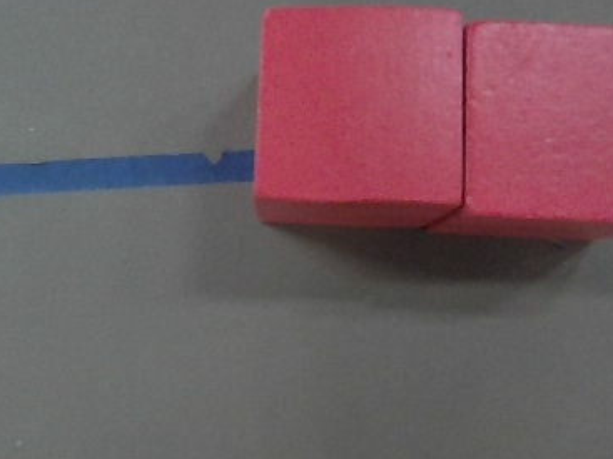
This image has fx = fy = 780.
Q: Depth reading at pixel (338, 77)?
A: Roughly 18.2 centimeters from the viewpoint.
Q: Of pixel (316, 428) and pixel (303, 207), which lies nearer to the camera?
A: Pixel (303, 207) is closer to the camera.
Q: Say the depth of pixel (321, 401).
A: Pixel (321, 401) sits about 23.1 centimeters away.
